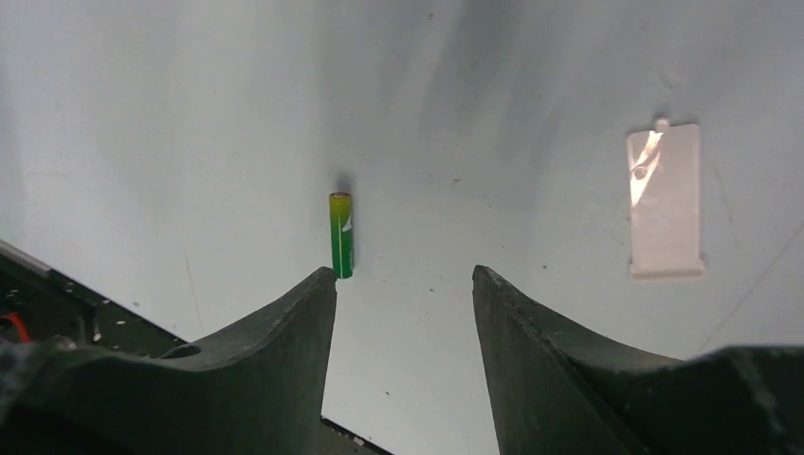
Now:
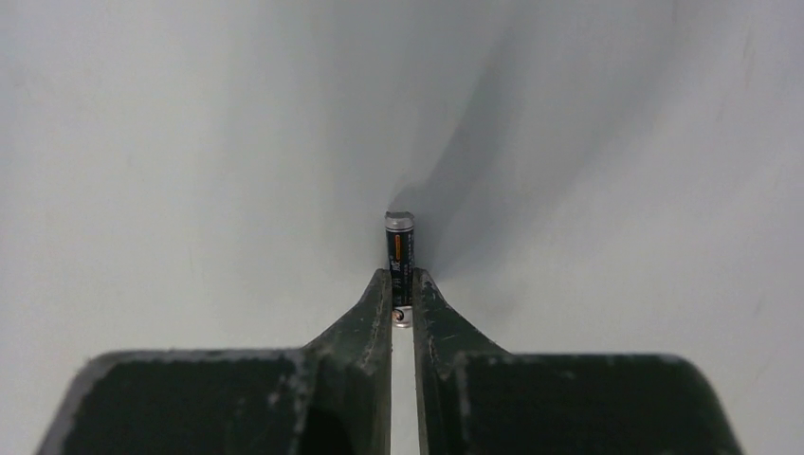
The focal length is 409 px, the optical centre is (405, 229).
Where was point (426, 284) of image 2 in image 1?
on the gripper
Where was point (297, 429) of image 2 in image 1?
on the gripper
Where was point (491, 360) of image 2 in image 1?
on the gripper
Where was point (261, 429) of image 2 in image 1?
on the gripper
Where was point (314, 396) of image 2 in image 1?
on the gripper
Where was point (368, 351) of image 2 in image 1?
on the gripper
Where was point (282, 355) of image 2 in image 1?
on the gripper
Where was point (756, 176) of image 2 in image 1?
out of view
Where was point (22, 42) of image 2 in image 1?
out of view
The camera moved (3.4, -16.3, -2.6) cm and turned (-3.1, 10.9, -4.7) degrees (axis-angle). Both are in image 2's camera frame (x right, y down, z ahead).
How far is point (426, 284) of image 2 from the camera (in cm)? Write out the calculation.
Same point in image 1: it moves with the camera, so can't triangulate
Depth ≈ 12.2 cm
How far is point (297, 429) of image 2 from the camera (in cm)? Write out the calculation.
Same point in image 1: it moves with the camera, so can't triangulate
Depth ≈ 3.0 cm
